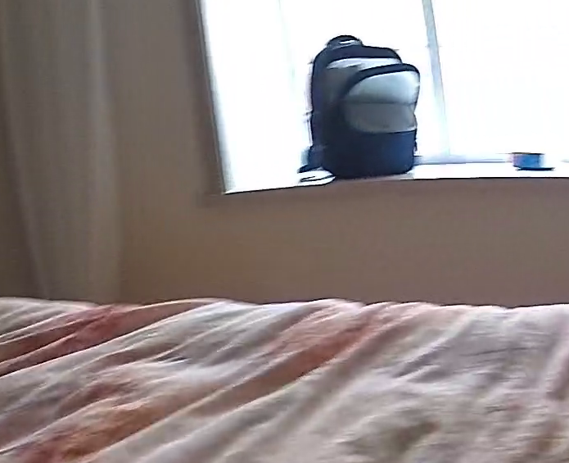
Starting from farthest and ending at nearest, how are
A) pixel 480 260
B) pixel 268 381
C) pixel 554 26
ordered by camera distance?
pixel 554 26 → pixel 480 260 → pixel 268 381

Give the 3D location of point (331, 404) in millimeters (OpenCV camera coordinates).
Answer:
(34, 120, 417)

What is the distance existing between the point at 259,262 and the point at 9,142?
100.8 cm

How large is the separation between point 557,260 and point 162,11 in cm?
137.8

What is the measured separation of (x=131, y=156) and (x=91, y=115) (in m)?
0.191

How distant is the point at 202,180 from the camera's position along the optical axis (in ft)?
6.264

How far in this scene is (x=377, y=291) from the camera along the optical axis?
5.770 feet

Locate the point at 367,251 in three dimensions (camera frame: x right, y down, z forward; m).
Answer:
(0.236, 0.055, 1.752)

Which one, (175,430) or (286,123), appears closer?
(175,430)

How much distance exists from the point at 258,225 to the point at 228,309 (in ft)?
4.092

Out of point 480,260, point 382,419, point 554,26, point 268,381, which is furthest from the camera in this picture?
point 554,26

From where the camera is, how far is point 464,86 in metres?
2.284

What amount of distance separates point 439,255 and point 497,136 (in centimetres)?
80.9

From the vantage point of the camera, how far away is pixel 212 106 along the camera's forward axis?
1867mm

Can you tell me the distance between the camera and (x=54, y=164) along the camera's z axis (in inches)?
75.48

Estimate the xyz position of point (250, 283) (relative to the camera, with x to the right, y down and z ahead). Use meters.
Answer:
(-0.105, 0.161, 1.888)

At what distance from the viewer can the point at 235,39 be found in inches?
79.73

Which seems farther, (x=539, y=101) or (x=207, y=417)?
(x=539, y=101)

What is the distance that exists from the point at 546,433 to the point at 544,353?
0.114 metres

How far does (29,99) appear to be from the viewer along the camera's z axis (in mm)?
1952

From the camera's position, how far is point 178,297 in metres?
1.973

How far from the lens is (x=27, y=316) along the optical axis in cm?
65.2
